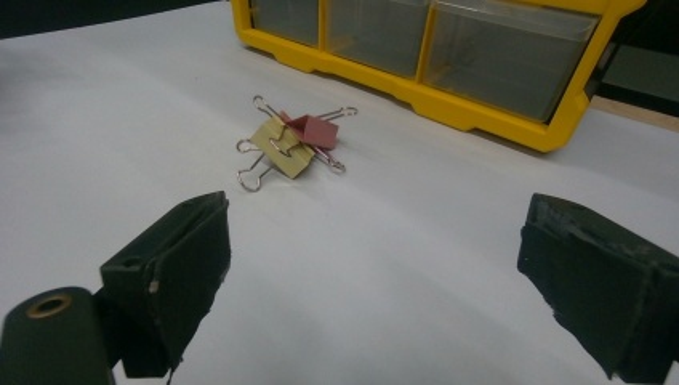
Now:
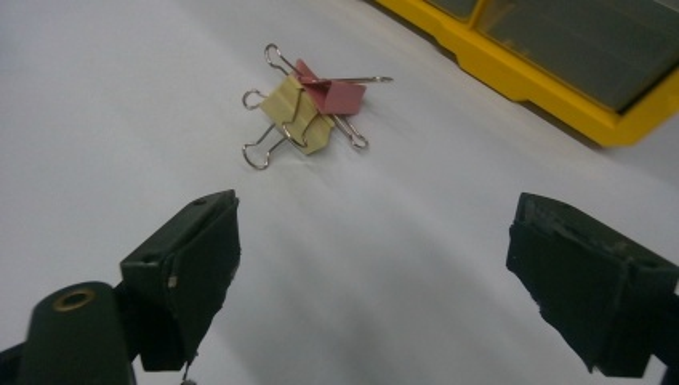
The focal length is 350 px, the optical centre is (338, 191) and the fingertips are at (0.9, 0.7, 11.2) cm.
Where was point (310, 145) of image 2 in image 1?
[295, 167]
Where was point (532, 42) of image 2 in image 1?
[469, 86]
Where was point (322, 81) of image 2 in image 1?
[301, 117]
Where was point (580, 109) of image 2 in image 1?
[516, 125]
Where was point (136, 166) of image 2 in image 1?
[143, 196]
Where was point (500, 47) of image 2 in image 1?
[445, 92]
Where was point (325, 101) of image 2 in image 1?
[304, 132]
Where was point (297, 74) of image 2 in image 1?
[280, 117]
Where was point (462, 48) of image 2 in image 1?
[415, 97]
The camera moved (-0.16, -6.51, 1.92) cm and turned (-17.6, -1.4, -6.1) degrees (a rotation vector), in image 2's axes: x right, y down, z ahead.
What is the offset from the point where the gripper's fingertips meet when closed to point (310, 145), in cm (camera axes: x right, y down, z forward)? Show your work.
In image 1: (295, 167)
Lens distortion: small
Corrected for the turn = (295, 167) rotated by (17.6, 1.4, 6.1) degrees = (310, 49)
Disparity in y = 49 - 145 = -96 px
Pixels from centre = 49 - 191 = -142 px
Depth = (focal length * move down - pixels from centre * move ahead) / disparity = (350 * (-6.51) - (-142) * 1.92) / (-96) = (-2278.5 - (-272.64)) / (-96) = -2005.86 / (-96) = 20.9 cm
Right of the camera = (x - centre x) * depth / focal length = (310 - 338) * 20.9 / 350 = -1.7 cm
Down from the camera = (y - centre y) * depth / focal length = (145 - 191) * 20.9 / 350 = -2.7 cm
From the fingertips = (right, down, depth) - fingertips = (-1.7, -2.7, 20.9) - (0.9, 0.7, 11.2) = (-2.6, -3.4, 9.7) cm
Between the fingers? no
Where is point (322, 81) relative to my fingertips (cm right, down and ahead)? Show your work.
In image 1: (301, 117)
Lens distortion: small
Corrected for the turn = (301, 117) rotated by (17.6, 1.4, 6.1) degrees = (321, -11)
Disparity in y = -11 - 81 = -92 px
Pixels from centre = -11 - 191 = -202 px
Depth = (focal length * move down - pixels from centre * move ahead) / disparity = (350 * (-6.51) - (-202) * 1.92) / (-92) = (-2278.5 - (-387.84)) / (-92) = -1890.66 / (-92) = 20.6 cm
Right of the camera = (x - centre x) * depth / focal length = (322 - 338) * 20.6 / 350 = -0.9 cm
Down from the camera = (y - centre y) * depth / focal length = (81 - 191) * 20.6 / 350 = -6.5 cm
From the fingertips = (right, down, depth) - fingertips = (-0.9, -6.5, 20.6) - (0.9, 0.7, 11.2) = (-1.8, -7.2, 9.4) cm
Between the fingers? no
